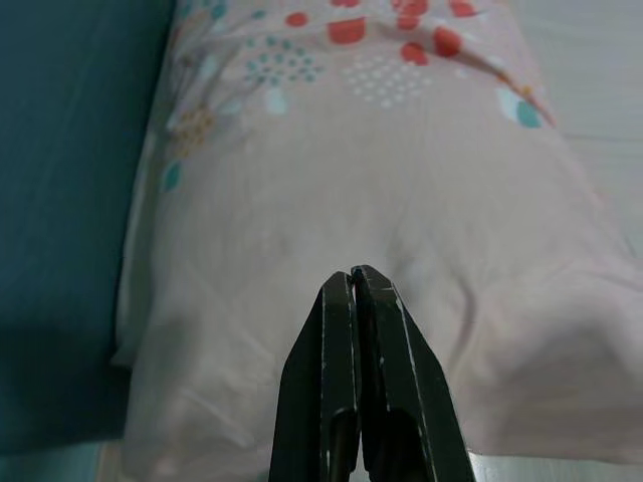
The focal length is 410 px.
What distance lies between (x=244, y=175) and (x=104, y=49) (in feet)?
0.628

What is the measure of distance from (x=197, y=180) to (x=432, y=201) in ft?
0.549

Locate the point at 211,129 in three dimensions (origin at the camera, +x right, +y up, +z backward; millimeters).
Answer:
(-88, 85, -314)

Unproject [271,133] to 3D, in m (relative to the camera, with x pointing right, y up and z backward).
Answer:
(-0.038, 0.077, -0.294)

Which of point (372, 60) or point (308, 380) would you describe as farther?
point (372, 60)

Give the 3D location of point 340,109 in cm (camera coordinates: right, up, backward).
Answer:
(1.2, 9.6, -30.0)

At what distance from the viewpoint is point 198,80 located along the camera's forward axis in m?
0.333

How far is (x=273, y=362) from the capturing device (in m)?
0.241

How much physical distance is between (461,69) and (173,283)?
278 mm

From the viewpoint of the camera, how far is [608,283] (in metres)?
0.267

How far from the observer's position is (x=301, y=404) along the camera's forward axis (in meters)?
0.068

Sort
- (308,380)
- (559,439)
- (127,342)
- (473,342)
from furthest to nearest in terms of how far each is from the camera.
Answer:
(127,342) → (559,439) → (473,342) → (308,380)

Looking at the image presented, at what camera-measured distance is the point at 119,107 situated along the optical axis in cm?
37.1

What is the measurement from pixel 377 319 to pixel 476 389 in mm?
202

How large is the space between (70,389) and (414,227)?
279 millimetres

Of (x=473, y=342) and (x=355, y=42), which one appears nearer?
(x=473, y=342)

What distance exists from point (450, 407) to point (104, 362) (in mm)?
359

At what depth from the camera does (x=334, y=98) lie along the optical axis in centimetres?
30.5

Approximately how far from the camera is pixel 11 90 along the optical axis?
0.248 m

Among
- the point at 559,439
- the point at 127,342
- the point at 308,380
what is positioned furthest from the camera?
the point at 127,342

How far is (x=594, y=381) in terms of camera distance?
25.7 cm

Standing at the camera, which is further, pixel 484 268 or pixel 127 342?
pixel 127 342

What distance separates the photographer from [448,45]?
32.1 centimetres
